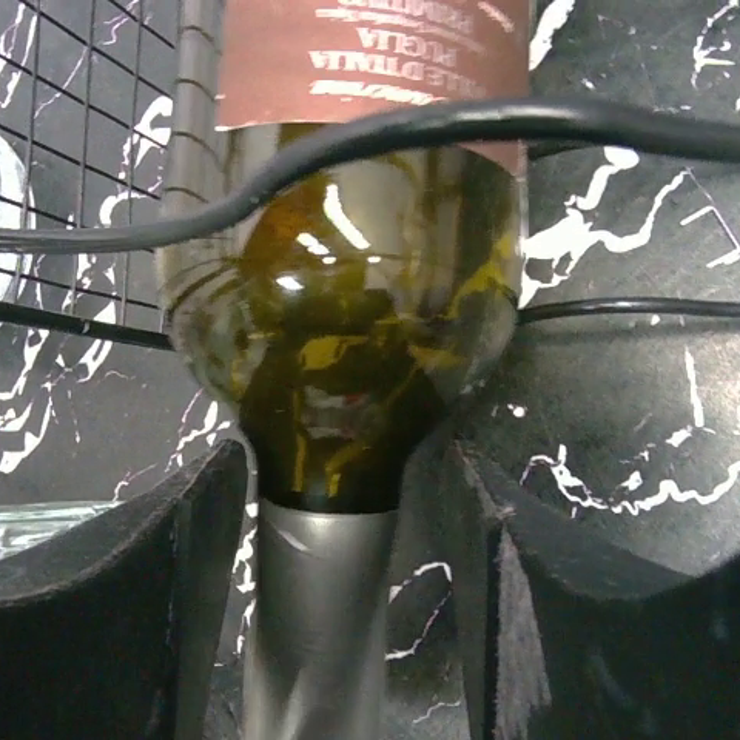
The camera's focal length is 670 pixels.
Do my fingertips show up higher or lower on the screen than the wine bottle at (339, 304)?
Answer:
The fingertips are lower in the shot.
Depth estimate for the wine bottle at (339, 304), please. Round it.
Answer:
11 centimetres, roughly.
